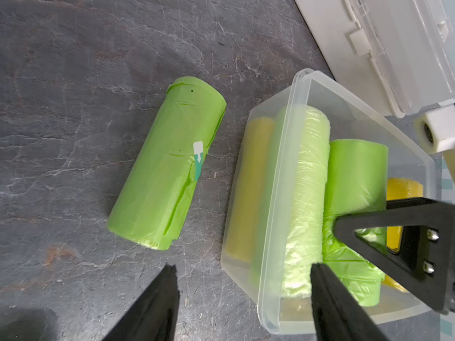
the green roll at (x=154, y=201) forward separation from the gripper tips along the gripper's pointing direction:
0.064 metres
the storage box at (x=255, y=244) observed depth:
0.176 metres
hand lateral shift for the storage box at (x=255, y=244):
right: 0.011 metres
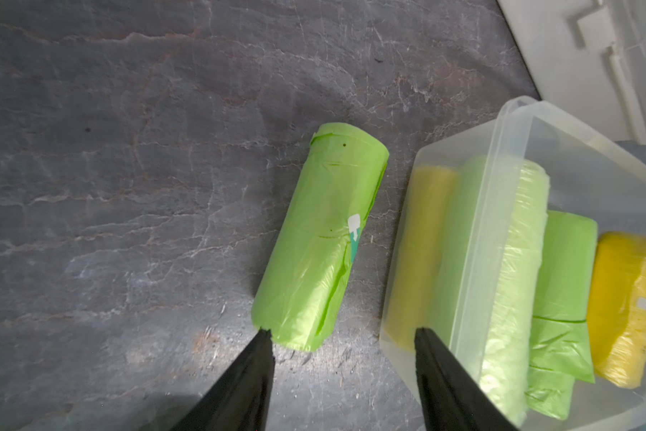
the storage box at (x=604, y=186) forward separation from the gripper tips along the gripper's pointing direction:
0.144 metres
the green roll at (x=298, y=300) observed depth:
0.134 metres
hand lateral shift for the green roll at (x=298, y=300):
left: 0.024 metres
